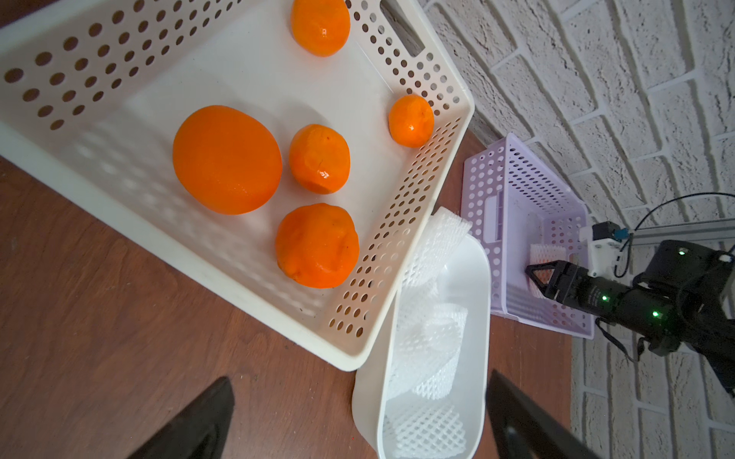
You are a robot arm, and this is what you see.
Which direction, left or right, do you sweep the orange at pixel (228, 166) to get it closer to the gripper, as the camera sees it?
Right

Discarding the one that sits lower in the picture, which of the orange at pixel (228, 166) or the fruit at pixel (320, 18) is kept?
The fruit

